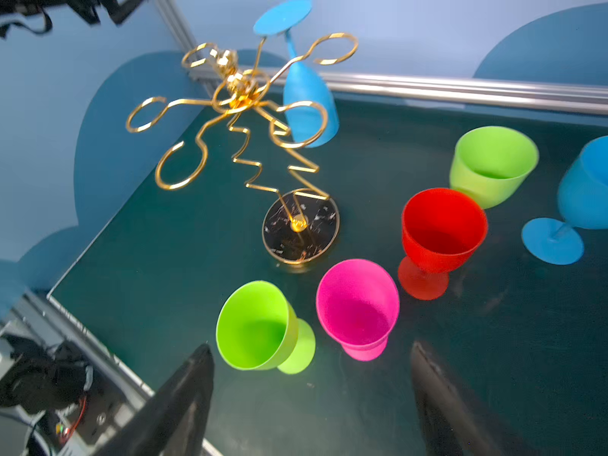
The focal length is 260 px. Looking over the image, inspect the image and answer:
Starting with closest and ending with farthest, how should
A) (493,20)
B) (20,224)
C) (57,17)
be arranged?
(493,20) → (57,17) → (20,224)

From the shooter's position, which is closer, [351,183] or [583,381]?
[583,381]

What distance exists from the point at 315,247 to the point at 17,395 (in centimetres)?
47.7

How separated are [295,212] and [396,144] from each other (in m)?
0.27

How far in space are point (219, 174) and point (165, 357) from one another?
388 mm

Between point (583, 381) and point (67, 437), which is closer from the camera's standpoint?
point (583, 381)

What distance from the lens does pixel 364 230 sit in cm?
48.3

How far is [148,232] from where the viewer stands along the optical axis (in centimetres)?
62.1

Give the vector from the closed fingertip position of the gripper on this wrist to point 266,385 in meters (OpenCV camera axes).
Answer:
(-0.056, 0.180, 0.313)

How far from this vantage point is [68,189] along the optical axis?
0.64m

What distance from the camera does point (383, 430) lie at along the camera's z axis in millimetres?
352

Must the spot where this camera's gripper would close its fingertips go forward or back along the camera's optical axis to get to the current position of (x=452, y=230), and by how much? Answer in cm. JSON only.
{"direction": "forward", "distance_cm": 23.2}

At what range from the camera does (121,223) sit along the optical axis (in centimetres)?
66.3

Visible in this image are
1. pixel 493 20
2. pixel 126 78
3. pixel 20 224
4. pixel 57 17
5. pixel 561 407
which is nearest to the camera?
pixel 561 407

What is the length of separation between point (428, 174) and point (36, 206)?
0.88 meters

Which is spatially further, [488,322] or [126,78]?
[126,78]

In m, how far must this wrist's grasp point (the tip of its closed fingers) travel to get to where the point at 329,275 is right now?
0.20

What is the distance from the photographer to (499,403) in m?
0.33

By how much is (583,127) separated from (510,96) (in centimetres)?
14.5

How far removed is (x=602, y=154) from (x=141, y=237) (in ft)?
2.68

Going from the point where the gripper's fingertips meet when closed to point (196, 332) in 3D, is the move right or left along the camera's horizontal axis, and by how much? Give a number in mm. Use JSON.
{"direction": "left", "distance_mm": 193}

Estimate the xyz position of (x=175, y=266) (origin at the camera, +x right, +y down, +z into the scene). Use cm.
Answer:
(-27.4, 7.4, 55.6)

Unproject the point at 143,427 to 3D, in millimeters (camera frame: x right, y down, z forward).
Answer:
(-37, 43, 63)

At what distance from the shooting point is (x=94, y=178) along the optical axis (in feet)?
2.23

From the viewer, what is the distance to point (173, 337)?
48.6cm

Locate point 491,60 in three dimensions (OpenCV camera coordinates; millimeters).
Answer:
(366, -306, 474)

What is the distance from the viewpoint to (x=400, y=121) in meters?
0.58
